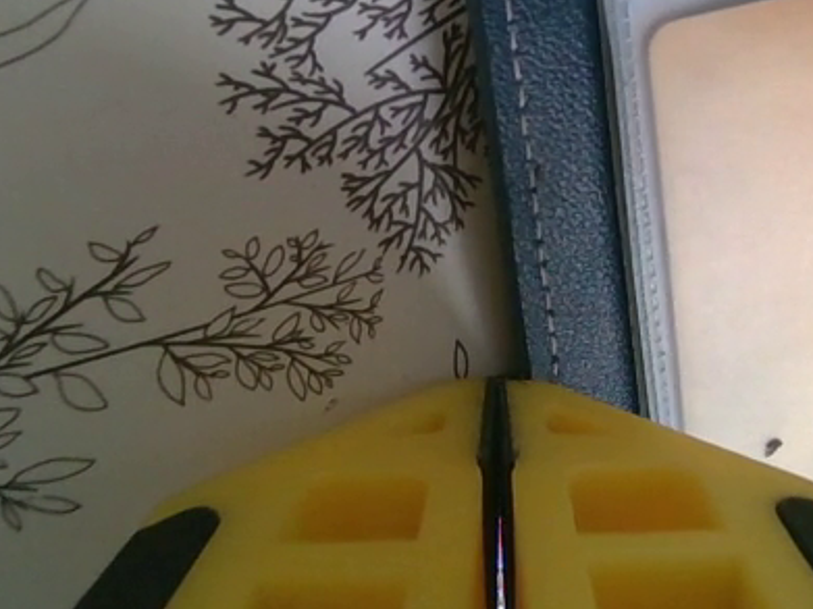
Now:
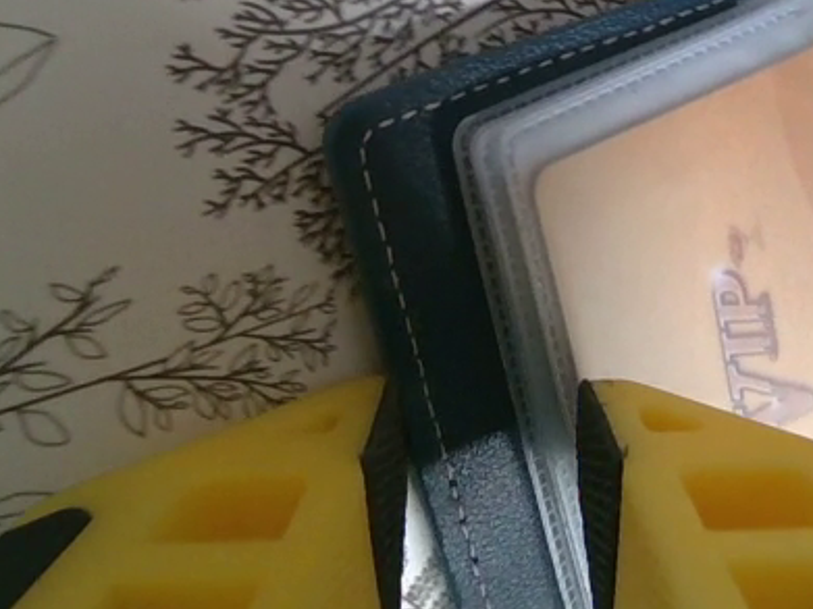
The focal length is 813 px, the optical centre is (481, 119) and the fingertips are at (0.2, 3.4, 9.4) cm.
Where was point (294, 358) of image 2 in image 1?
[339, 329]
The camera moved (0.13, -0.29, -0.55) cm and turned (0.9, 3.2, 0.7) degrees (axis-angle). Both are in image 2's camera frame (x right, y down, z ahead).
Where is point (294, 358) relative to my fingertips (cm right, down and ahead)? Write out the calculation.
Match in image 1: (339, 329)
Lens distortion: small, but there's too little parallax to triangulate reliably
Depth ~ 8.9 cm
Right of the camera = (x - centre x) * depth / focal length = (294 - 481) * 8.9 / 813 = -2.0 cm
Down from the camera = (y - centre y) * depth / focal length = (358 - 119) * 8.9 / 813 = 2.6 cm
From the fingertips = (right, down, depth) - fingertips = (-2.0, 2.6, 8.9) - (0.2, 3.4, 9.4) = (-2.2, -0.8, -0.5) cm
Would closing now pinch that exact spot? maybe
